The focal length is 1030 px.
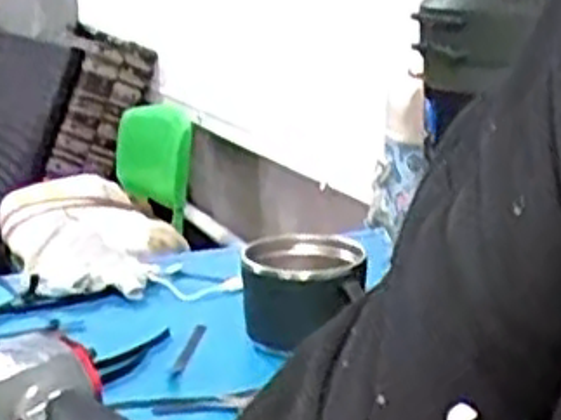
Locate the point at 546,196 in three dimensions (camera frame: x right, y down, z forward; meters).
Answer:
(0.060, -0.003, 0.233)

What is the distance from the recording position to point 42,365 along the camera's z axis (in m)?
0.699

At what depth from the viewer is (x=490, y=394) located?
23.2 cm

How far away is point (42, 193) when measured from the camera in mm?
2119

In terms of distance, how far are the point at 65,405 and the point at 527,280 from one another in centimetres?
48.9

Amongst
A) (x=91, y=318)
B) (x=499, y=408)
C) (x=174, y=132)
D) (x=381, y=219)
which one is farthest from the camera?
(x=174, y=132)

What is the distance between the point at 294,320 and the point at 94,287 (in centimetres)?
24.8

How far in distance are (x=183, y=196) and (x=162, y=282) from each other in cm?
105.4

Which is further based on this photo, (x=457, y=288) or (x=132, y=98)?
(x=132, y=98)

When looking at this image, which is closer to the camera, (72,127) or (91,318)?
(91,318)

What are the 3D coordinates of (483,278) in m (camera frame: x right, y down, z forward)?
(0.047, 0.016, 0.240)

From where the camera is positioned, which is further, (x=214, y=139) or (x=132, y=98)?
(x=132, y=98)

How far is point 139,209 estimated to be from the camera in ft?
7.018

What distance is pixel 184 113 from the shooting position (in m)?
1.980

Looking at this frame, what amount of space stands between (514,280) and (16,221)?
1905mm

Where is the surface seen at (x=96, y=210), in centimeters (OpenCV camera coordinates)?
(-38.1, 0.2, 213.4)

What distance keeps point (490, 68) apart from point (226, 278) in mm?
374

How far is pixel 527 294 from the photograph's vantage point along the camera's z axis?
23.1cm

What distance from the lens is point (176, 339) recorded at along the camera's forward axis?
36.70 inches

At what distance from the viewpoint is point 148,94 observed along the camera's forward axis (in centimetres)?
250.2

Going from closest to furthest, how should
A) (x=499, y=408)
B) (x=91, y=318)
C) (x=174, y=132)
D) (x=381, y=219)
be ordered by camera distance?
(x=499, y=408) < (x=91, y=318) < (x=381, y=219) < (x=174, y=132)

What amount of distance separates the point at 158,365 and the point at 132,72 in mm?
1662

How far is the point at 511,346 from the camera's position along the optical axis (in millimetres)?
231
